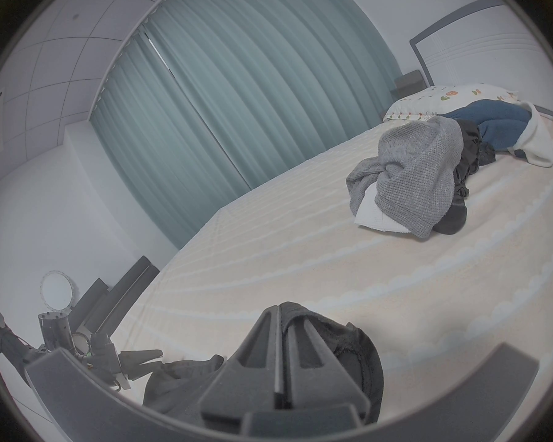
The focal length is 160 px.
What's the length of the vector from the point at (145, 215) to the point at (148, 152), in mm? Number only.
957
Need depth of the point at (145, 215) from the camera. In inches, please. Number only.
76.5
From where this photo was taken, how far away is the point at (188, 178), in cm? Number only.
158.4
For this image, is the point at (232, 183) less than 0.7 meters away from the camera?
nope
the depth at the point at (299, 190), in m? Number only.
0.591
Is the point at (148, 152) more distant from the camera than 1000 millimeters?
yep
